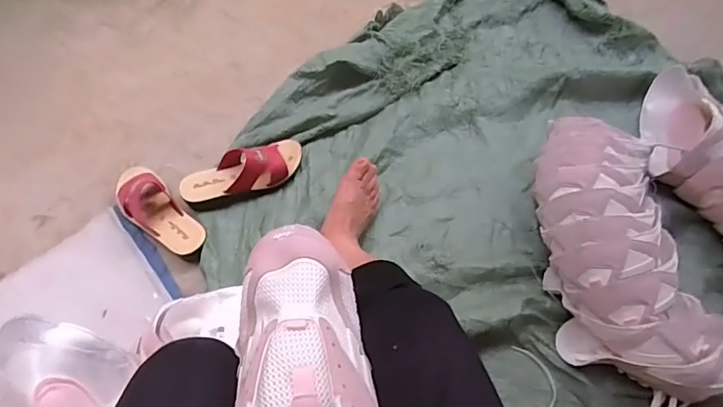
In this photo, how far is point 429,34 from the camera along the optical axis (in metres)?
1.06

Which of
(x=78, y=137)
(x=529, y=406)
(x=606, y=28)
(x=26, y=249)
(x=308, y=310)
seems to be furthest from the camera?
(x=606, y=28)

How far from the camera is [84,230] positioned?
860mm

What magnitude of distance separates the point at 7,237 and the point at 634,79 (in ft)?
3.94

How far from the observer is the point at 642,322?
0.67 meters

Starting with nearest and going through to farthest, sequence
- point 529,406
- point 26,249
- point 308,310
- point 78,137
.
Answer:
1. point 308,310
2. point 529,406
3. point 26,249
4. point 78,137

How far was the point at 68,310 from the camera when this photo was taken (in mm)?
798

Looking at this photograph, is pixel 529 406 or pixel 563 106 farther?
pixel 563 106

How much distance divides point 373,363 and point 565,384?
44.0 cm

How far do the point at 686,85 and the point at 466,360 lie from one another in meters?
0.76

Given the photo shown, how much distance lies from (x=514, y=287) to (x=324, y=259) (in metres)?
0.47

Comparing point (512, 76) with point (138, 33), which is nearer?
point (512, 76)

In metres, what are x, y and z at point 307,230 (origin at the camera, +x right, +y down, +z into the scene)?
(-0.053, 0.027, 0.479)

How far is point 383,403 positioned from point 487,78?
0.77 meters

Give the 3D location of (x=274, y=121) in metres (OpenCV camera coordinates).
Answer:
(-0.167, -0.158, 0.945)

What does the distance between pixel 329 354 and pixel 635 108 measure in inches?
34.71

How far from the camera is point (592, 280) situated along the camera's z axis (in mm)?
691

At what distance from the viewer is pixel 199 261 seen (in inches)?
32.21

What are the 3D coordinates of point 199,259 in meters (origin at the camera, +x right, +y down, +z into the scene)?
(-0.271, 0.094, 0.824)

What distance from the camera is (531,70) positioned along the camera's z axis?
3.317ft

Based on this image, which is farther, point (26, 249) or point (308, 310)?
point (26, 249)

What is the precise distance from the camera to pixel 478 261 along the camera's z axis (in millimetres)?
812

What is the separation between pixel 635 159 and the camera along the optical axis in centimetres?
75.1
